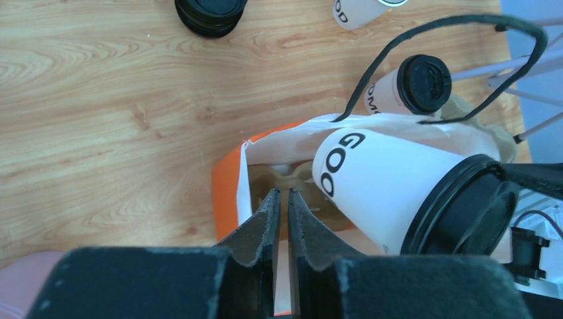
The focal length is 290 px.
<question>Is the black lid at (x=423, y=76) on the gripper's right or left side?</question>
<answer>right</answer>
<question>What's the approach-axis offset to the black lid at (x=423, y=76) from the fingertips in cm? Leave out the unit.</question>
<answer>27.3</answer>
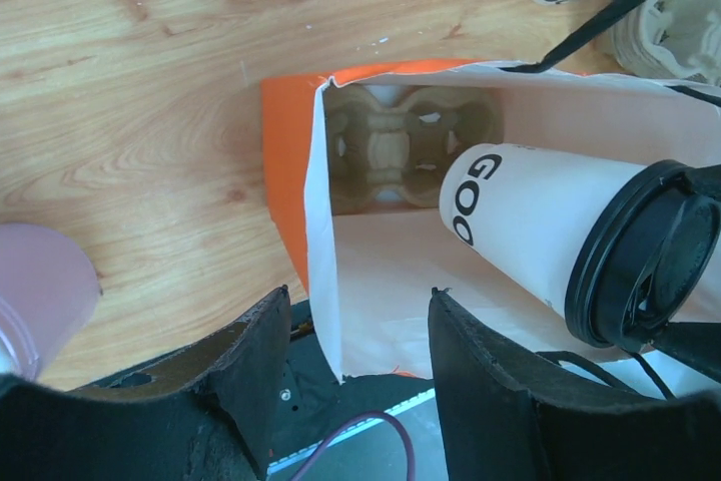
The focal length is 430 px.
<question>Is the black lid on the gripper's right or left side?</question>
<answer>right</answer>
<question>What's the approach-axis offset to the pale pink cup from the fingertips in cm? Leave out the unit.</question>
<answer>6.8</answer>
